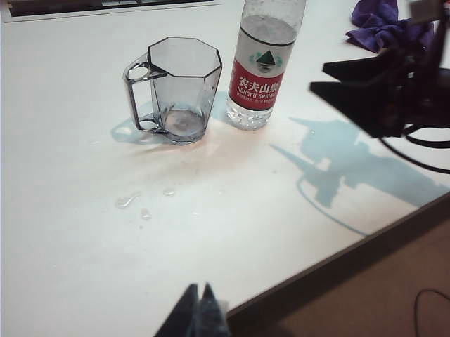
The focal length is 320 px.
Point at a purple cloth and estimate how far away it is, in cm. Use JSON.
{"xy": [382, 29], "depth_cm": 64.7}
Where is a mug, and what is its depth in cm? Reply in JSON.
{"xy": [181, 67], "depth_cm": 38.2}
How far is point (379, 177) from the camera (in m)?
0.419
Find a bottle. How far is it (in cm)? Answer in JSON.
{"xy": [271, 22], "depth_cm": 34.7}
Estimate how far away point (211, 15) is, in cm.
64.3
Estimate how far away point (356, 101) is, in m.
0.328
